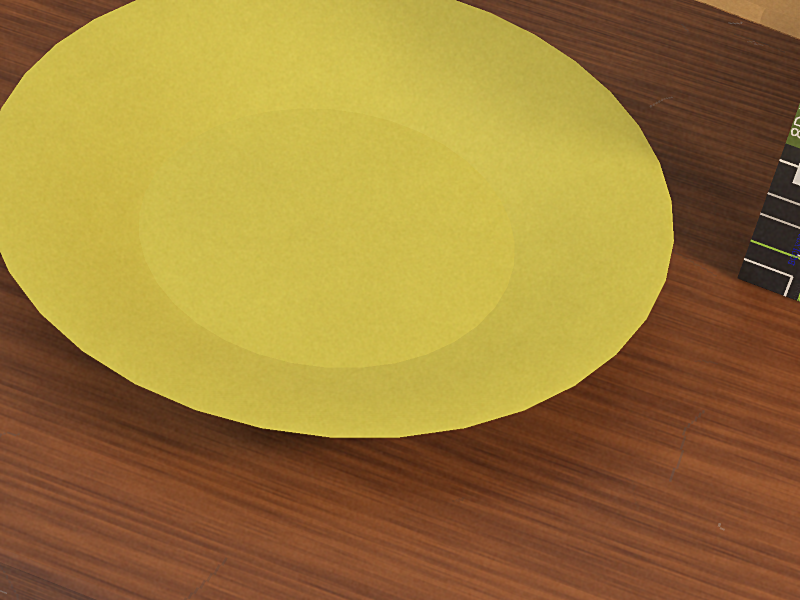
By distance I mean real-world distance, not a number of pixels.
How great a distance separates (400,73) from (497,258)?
70 millimetres

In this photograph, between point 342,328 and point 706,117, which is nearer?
point 342,328

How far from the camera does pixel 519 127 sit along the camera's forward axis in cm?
47.3

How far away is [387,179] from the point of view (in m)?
0.463

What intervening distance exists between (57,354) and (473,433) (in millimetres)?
100

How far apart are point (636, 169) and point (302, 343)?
0.101 m

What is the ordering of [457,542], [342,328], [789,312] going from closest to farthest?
[457,542] < [342,328] < [789,312]

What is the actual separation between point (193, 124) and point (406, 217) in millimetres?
64

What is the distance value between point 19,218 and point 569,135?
148 millimetres

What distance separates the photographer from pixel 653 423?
418mm

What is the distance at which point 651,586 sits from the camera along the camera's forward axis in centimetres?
38.4

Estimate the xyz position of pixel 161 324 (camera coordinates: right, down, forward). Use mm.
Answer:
(-56, 6, 410)

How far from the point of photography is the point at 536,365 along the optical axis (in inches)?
15.89

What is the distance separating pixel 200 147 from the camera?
1.520 feet

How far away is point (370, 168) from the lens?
465 mm

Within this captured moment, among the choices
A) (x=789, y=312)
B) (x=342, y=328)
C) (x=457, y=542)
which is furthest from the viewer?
(x=789, y=312)

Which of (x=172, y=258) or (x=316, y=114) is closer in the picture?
(x=172, y=258)

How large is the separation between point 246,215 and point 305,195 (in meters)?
0.018

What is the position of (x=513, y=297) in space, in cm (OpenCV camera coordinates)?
(2.8, -0.1, 43.5)

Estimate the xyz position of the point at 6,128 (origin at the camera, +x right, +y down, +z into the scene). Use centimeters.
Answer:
(-9.7, -4.2, 43.1)

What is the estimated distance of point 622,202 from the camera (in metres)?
0.447

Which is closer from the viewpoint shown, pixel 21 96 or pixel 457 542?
pixel 457 542

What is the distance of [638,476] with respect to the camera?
406mm
